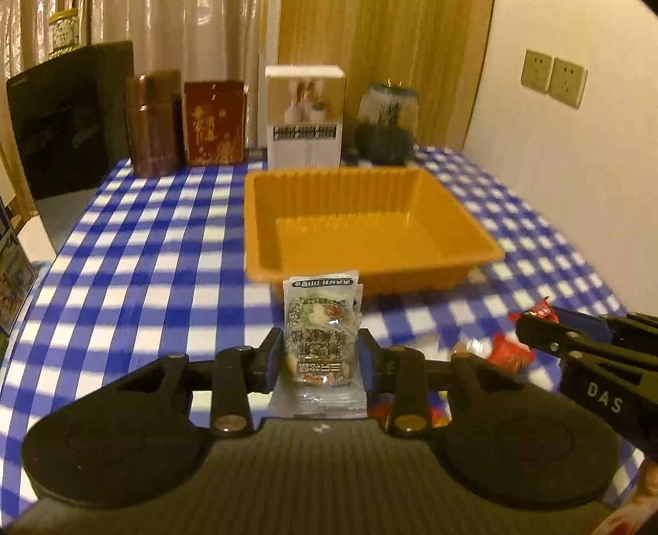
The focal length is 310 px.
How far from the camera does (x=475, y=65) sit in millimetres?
588

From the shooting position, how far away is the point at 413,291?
13.34 inches

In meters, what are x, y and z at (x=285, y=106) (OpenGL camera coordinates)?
(-0.059, 0.257, -0.465)

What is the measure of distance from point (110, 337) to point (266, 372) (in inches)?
9.72

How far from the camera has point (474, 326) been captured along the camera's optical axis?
0.30 meters

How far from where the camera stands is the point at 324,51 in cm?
52.3

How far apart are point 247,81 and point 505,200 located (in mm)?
1212

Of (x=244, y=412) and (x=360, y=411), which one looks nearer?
(x=244, y=412)

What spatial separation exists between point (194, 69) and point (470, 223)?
140.0 cm

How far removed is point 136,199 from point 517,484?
0.55m

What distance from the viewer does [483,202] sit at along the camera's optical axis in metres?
0.53

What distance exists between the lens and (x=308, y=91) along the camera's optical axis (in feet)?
1.49

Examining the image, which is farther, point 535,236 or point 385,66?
point 385,66

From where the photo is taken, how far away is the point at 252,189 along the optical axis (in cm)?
36.3

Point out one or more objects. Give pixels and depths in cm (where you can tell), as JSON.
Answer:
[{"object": "red box", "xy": [214, 124], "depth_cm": 48.4}, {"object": "white box", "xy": [304, 115], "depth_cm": 48.2}, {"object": "glass jar", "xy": [387, 124]}, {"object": "brown canister", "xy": [154, 124], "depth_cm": 43.8}, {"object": "clear nut snack packet", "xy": [322, 329]}, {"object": "empty orange tray", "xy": [370, 264]}]

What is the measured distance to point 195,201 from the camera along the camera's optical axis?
44.6 cm

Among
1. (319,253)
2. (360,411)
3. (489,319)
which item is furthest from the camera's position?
(319,253)

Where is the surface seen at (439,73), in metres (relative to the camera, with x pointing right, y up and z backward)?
(0.285, 0.448, -0.596)
